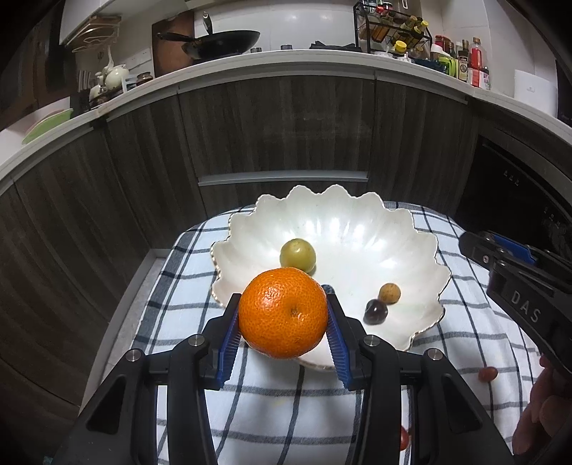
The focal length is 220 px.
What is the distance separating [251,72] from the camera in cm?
47.0

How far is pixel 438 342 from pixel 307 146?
0.603 meters

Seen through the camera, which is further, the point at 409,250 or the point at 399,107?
the point at 399,107

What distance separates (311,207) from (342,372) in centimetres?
30.3

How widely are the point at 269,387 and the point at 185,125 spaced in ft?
2.355

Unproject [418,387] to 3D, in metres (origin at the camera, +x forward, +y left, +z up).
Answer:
(0.054, -0.048, -0.051)

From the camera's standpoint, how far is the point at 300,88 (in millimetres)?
501

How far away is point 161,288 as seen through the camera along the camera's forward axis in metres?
0.281

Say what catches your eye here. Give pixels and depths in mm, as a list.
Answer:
- mandarin orange (283, 313): 89 mm

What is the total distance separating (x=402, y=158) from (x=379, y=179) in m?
0.109

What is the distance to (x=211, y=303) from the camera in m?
0.268

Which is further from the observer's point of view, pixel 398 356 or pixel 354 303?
pixel 354 303

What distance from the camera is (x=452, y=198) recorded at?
66.0cm

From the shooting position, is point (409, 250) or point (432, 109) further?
point (432, 109)

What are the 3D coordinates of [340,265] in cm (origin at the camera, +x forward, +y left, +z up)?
(30.3, -8.2, -3.1)

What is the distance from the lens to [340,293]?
266mm

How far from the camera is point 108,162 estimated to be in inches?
24.66

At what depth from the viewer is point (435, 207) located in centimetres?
70.7
